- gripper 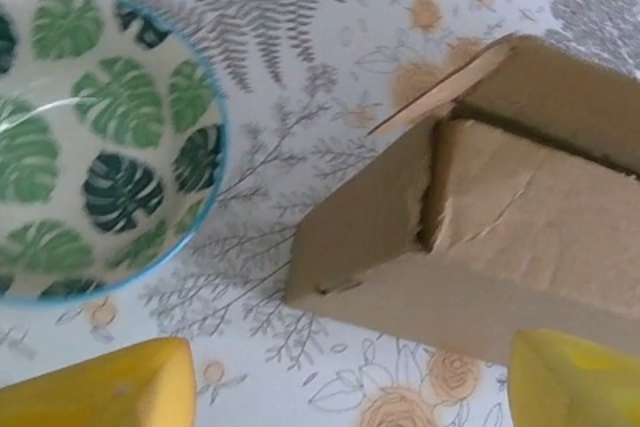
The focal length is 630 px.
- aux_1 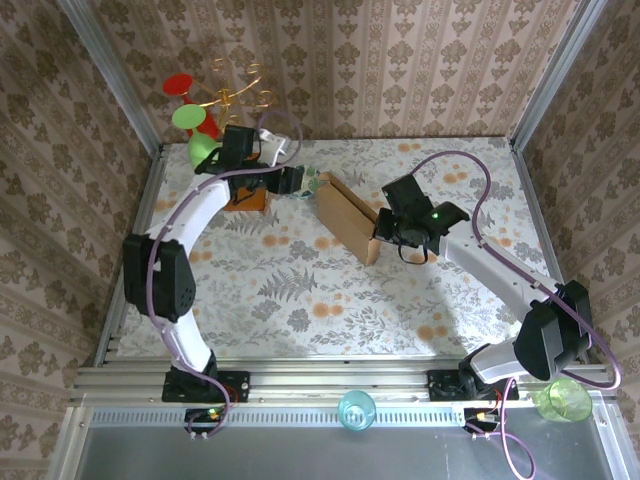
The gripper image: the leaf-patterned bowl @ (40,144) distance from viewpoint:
263 mm.
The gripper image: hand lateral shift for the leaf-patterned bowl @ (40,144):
130 mm to the left.
